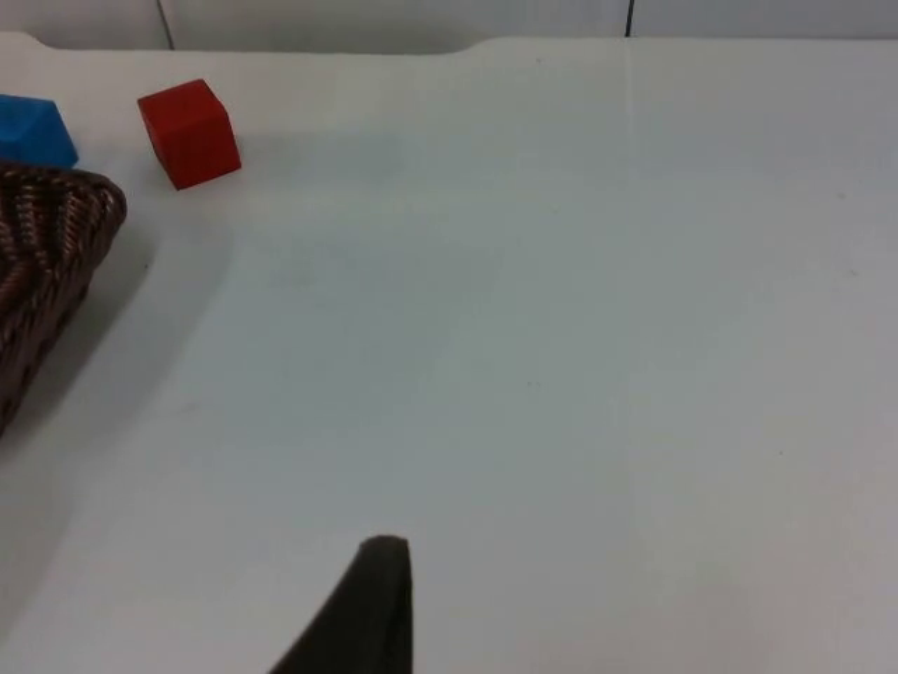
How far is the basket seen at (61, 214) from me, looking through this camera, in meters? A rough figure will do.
~0.52 m
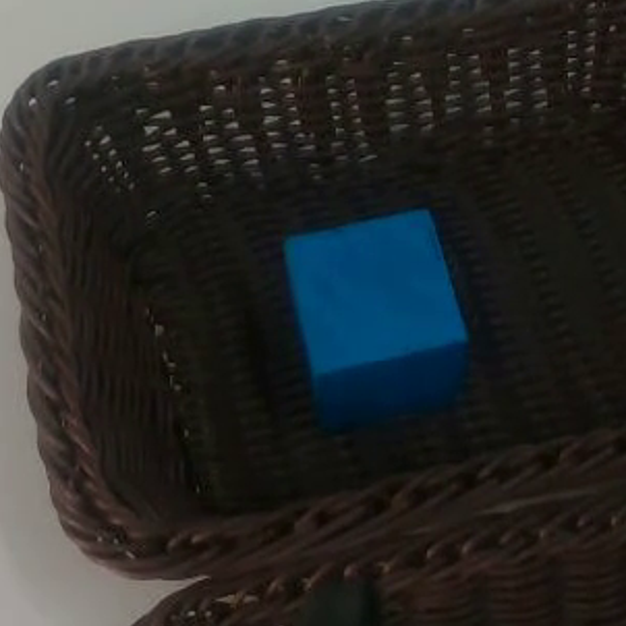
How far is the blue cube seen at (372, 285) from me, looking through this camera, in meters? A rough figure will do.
~0.40 m
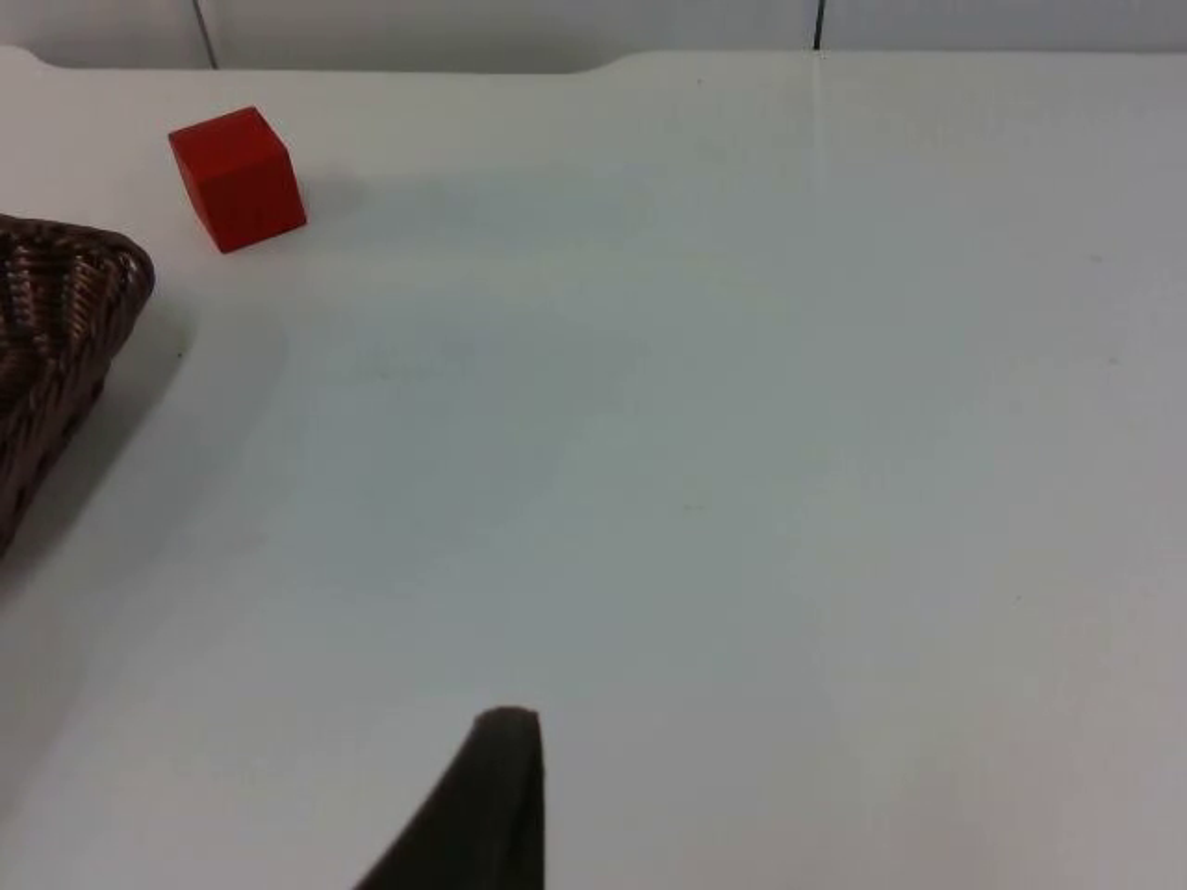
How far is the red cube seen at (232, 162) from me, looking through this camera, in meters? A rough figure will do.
~0.58 m
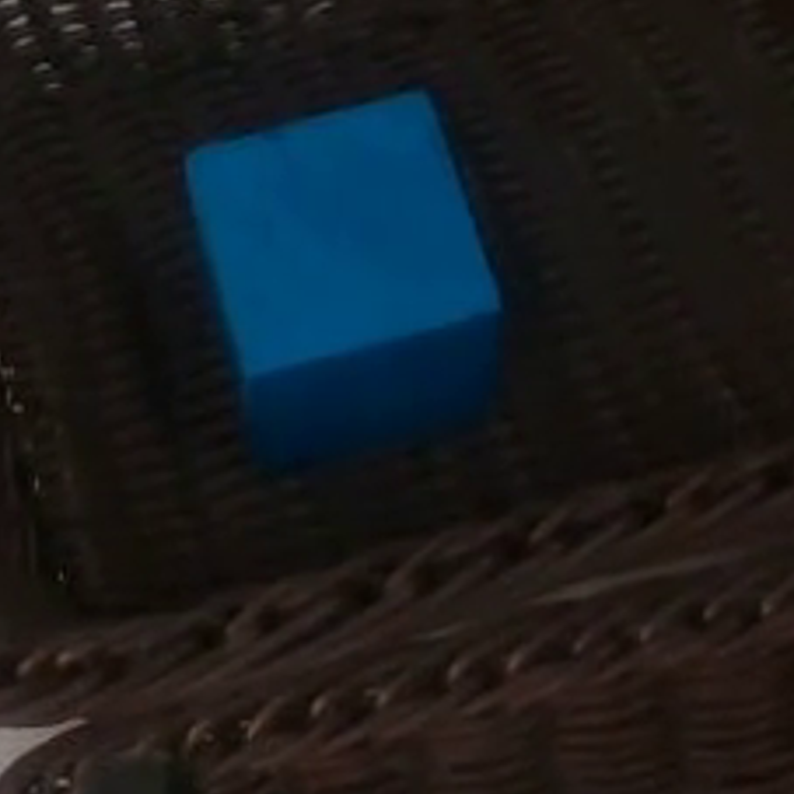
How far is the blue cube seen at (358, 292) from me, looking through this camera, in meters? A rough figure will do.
~0.39 m
